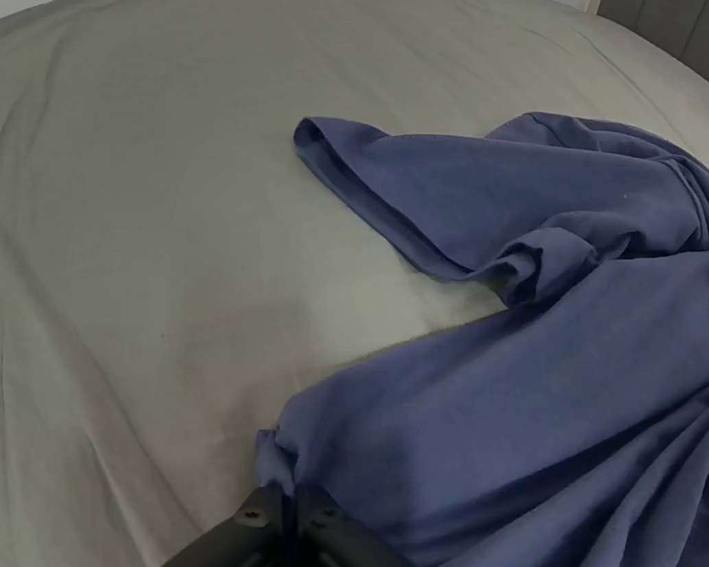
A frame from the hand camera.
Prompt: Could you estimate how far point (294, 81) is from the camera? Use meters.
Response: 0.232 m

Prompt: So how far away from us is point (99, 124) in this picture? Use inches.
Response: 7.4 in

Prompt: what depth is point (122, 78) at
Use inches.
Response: 8.8 in

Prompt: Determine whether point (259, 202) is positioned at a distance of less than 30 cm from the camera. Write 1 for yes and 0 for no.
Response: 1

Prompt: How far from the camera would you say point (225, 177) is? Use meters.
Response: 0.170 m

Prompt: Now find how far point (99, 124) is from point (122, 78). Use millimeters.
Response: 67 mm

